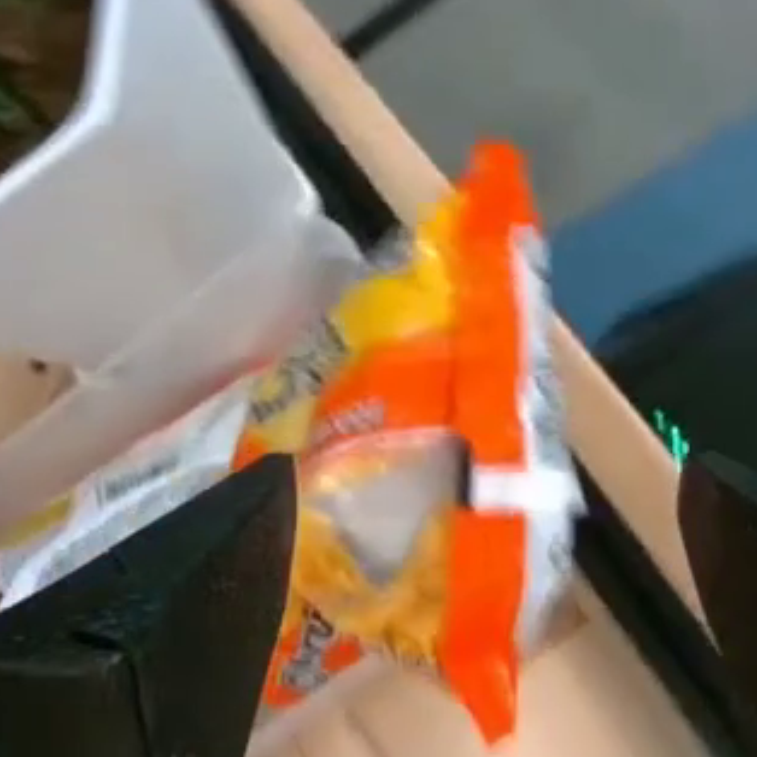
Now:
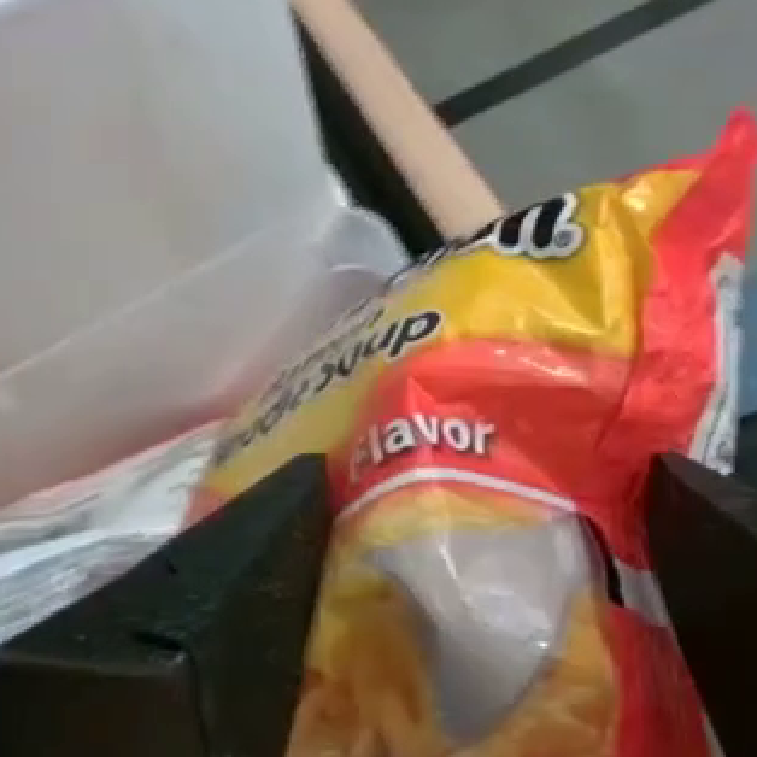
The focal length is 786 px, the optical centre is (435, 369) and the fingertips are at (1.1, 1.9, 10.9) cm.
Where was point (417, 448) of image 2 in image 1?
[339, 431]
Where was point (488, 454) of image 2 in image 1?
[380, 421]
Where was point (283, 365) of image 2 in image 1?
[289, 340]
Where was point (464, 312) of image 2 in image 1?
[363, 326]
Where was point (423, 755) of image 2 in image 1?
[362, 596]
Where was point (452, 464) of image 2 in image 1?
[358, 435]
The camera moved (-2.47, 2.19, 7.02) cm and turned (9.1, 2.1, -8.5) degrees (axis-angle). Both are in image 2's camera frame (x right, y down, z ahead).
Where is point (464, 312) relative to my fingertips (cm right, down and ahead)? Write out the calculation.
Same point in image 1: (363, 326)
Lens distortion: small
Without the rotation = (363, 326) rotated by (-9.1, -2.1, 8.5) degrees = (332, 438)
Disparity in x = 332 - 464 = -132 px
Pixels from centre = 332 - 435 = -103 px
Depth = (focal length * move right - pixels from centre * move ahead) / disparity = (786 * (-2.47) - (-103) * 7.02) / (-132) = (-1941.42 - (-723.06)) / (-132) = -1218.36 / (-132) = 9.2 cm
Right of the camera = (x - centre x) * depth / focal length = (464 - 435) * 9.2 / 786 = 0.3 cm
Down from the camera = (y - centre y) * depth / focal length = (312 - 369) * 9.2 / 786 = -0.7 cm
From the fingertips = (right, down, depth) - fingertips = (0.3, -0.7, 9.2) - (1.1, 1.9, 10.9) = (-0.8, -2.6, -1.7) cm
Is that point where the fingertips would close? no
